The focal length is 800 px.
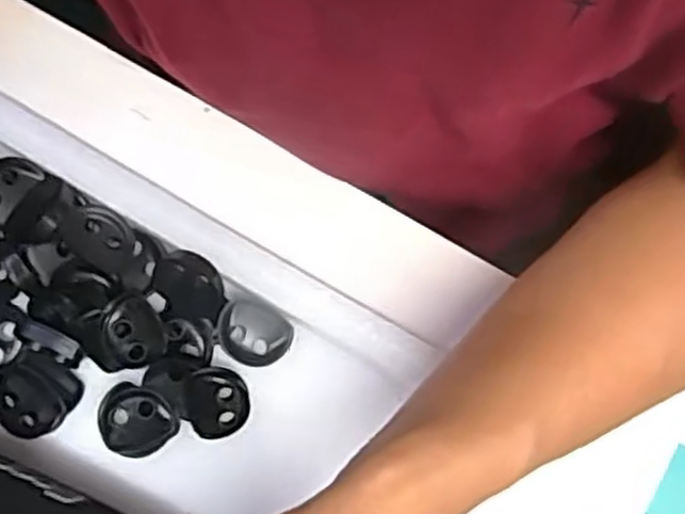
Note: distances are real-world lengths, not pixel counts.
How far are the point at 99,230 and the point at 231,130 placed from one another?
0.09 metres

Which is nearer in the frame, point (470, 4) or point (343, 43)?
point (470, 4)

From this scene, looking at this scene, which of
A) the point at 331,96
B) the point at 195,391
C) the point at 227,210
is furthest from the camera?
the point at 227,210

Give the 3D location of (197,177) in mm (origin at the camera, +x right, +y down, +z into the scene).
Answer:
(-79, -43, 439)

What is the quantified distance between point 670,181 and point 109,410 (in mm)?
277

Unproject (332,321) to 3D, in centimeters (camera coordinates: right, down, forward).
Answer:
(-0.4, 3.0, 37.7)

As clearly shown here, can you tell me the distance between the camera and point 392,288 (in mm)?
428

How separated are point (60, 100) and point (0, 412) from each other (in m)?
0.17

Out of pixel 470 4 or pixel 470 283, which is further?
pixel 470 283

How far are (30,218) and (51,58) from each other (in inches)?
3.93

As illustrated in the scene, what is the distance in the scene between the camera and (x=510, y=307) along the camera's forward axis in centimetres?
34.2

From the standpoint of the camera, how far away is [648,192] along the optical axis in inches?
13.79

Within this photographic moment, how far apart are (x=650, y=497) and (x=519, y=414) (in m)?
0.16

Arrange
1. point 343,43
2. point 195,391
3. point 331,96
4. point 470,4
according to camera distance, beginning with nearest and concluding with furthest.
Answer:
point 470,4, point 343,43, point 331,96, point 195,391

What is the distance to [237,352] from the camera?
1.291 feet

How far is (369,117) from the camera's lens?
1.169ft

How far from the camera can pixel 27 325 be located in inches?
15.33

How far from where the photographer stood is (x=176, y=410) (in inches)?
15.19

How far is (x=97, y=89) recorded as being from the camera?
44.1 centimetres

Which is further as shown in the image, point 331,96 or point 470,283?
point 470,283

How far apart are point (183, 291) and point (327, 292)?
0.07 m

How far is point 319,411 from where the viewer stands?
0.40 m

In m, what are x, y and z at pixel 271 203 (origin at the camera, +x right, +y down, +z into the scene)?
(-0.039, -0.029, 0.437)
